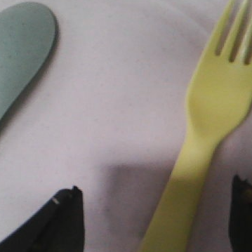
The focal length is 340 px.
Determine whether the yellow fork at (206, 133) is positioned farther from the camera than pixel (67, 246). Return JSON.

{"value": true}

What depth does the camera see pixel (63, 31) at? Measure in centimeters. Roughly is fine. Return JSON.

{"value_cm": 16}

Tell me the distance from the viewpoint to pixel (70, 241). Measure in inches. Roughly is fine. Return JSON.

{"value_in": 4}

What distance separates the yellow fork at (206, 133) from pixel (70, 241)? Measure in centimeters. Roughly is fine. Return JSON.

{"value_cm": 7}

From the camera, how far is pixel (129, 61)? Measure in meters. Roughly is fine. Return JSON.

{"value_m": 0.15}

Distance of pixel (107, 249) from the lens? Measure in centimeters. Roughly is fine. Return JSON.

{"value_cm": 15}

